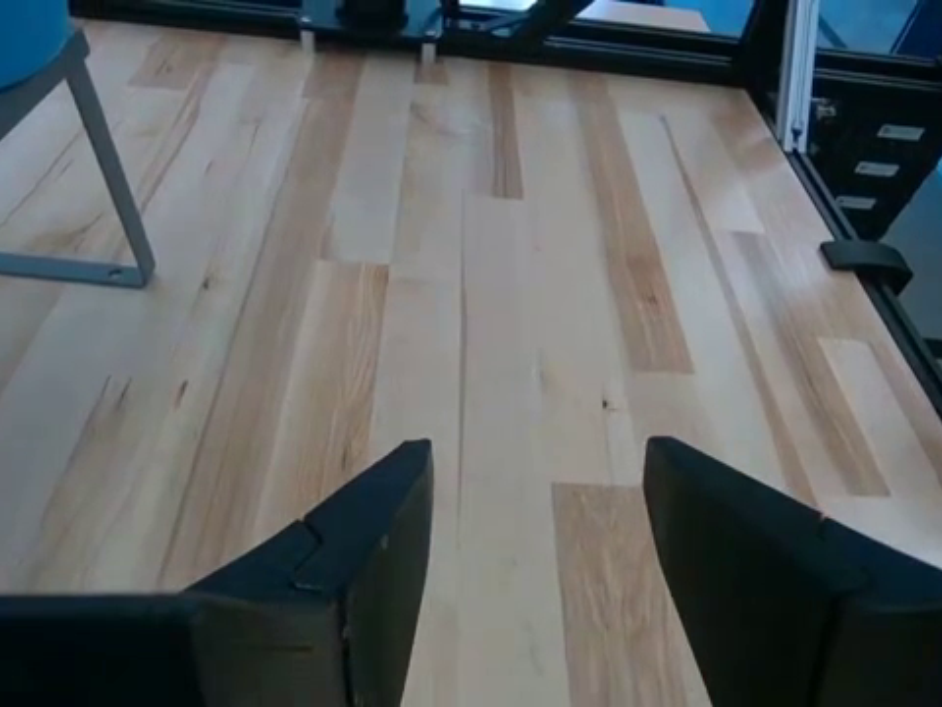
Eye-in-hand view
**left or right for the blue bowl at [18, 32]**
left

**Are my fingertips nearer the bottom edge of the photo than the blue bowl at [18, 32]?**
yes

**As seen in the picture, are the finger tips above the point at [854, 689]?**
yes

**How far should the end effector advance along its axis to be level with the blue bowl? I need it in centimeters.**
15.5

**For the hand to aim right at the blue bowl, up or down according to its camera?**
up

